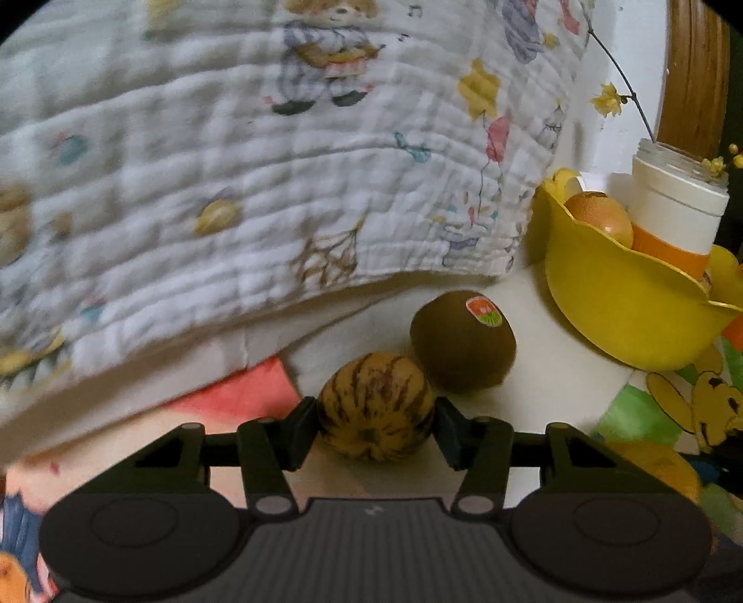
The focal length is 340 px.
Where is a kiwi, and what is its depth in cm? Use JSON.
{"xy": [463, 340], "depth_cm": 17.5}
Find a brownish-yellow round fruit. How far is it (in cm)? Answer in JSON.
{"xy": [375, 409], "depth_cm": 12.9}
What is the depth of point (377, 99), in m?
0.108
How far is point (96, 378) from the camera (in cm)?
10.2
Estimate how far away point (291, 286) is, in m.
0.132
